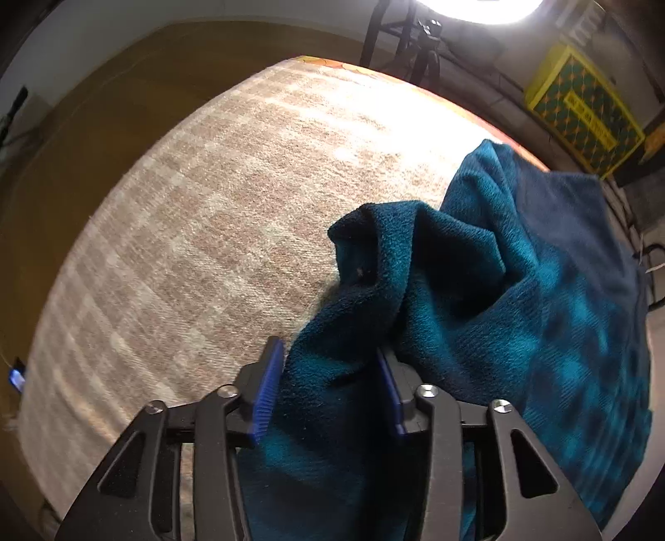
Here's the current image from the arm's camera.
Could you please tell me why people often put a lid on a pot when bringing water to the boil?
A lid traps heat, so the water boils sooner and less energy is used.
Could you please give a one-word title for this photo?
Fabric
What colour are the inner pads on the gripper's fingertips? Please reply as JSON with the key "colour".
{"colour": "blue"}
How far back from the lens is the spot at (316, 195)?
Roughly 168 mm.
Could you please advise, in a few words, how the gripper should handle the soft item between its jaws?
Pinch a fold and lift gently.
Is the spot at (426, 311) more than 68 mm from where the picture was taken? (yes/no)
Yes.
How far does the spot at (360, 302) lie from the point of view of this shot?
Roughly 92 mm.
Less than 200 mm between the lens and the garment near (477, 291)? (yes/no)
Yes.
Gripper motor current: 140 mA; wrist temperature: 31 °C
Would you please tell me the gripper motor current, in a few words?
It is 140 mA.
